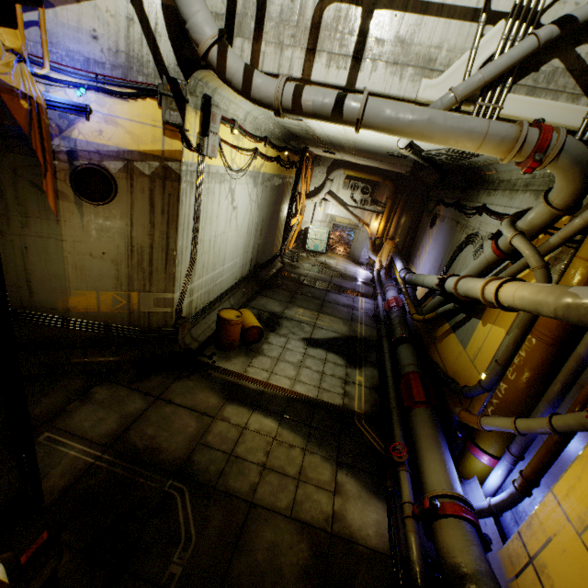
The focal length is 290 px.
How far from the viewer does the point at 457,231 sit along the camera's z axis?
38.8 ft

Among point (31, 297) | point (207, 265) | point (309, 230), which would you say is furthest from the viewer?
point (309, 230)

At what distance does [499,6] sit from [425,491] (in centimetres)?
853

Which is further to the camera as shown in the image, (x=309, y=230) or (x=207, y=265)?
(x=309, y=230)

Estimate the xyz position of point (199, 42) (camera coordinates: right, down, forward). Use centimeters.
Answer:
(-159, -423, 495)

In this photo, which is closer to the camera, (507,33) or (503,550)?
(507,33)

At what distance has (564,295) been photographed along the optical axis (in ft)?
12.6

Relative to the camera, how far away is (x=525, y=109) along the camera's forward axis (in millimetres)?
4867

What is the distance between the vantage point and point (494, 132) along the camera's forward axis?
4.67 metres

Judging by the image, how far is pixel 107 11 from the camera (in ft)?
17.1

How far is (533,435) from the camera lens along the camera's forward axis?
17.9 feet

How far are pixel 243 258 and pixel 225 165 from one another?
4399 mm

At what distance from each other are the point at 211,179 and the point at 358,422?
7.68 meters

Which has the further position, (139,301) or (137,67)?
(139,301)

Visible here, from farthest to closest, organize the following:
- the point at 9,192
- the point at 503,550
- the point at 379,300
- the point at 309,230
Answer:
the point at 309,230 > the point at 379,300 > the point at 9,192 > the point at 503,550

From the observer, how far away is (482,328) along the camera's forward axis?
793 cm

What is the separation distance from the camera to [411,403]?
8.04m

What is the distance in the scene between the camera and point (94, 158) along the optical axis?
19.8 feet

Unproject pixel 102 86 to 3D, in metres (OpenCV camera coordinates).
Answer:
(-3.66, -3.96, 5.62)

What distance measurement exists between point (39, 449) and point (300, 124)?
36.1ft

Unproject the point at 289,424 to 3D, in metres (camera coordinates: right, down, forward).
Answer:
(-0.10, 3.22, 7.28)

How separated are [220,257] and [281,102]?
5827mm

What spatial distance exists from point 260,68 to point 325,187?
17.5 m
